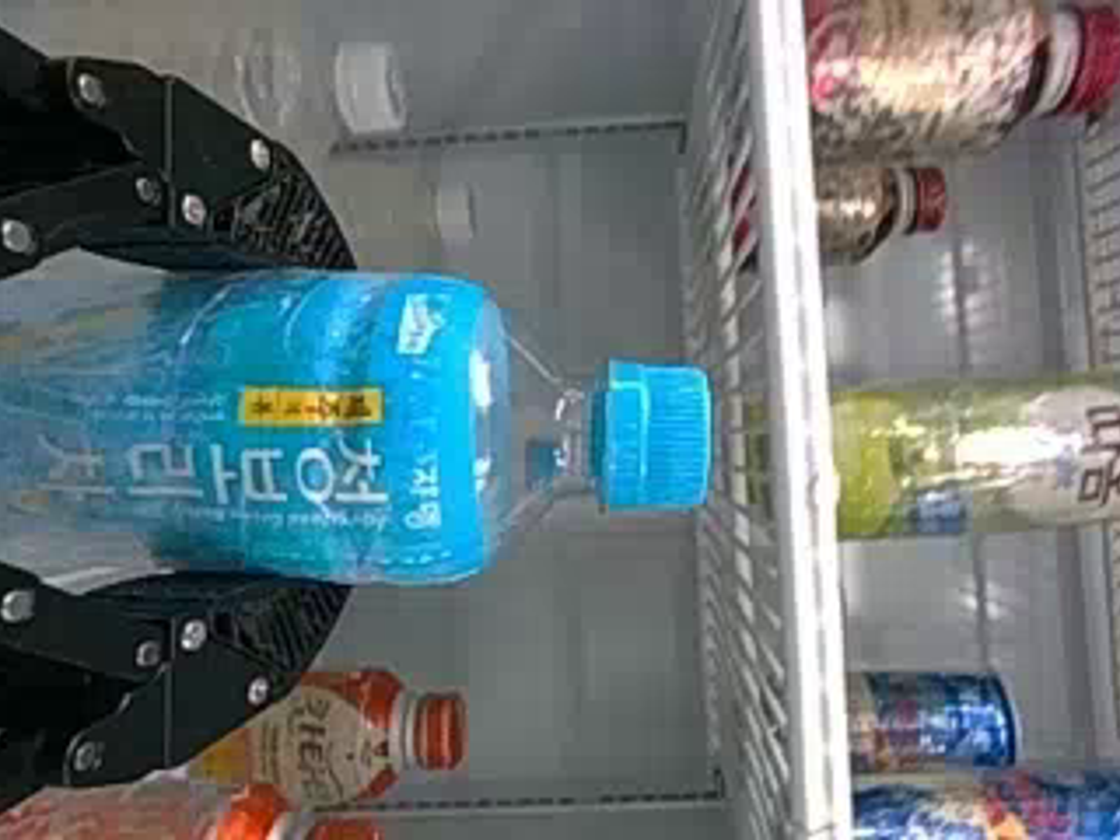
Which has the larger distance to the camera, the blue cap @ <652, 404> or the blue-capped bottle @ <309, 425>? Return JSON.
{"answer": "blue cap"}

